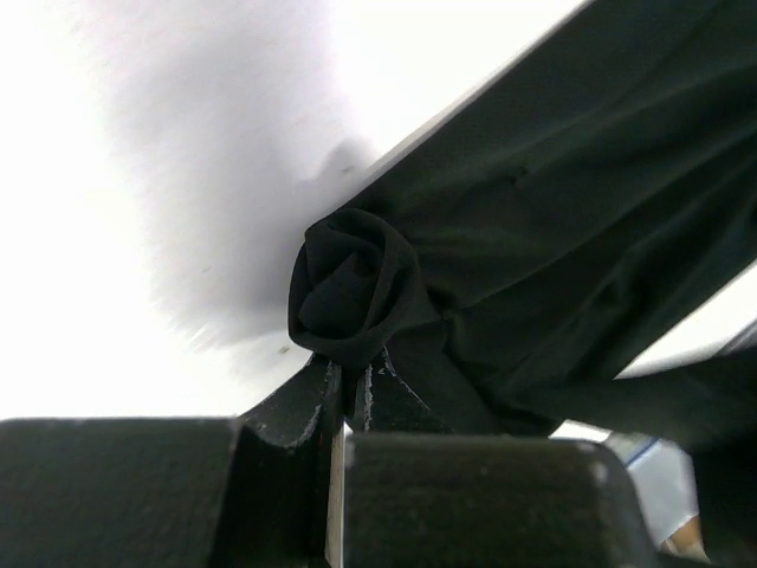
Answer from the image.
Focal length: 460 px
Prompt: Fingertips to the black cloth at x=576, y=210: how far? (in m)
Response: 0.096

